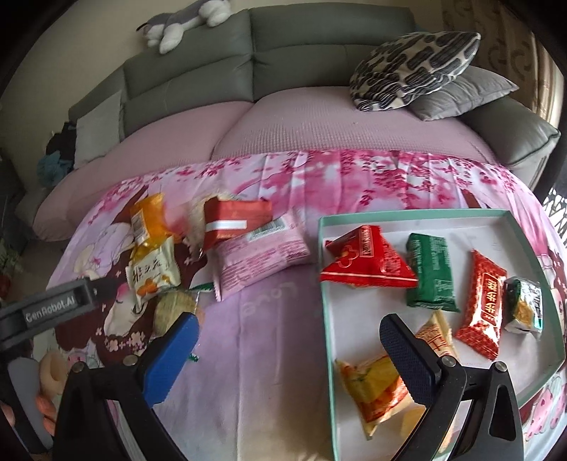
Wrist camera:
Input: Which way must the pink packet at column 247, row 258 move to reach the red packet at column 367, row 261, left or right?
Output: right
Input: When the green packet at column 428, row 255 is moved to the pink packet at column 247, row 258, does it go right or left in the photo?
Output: left
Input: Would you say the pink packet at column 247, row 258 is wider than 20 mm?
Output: yes
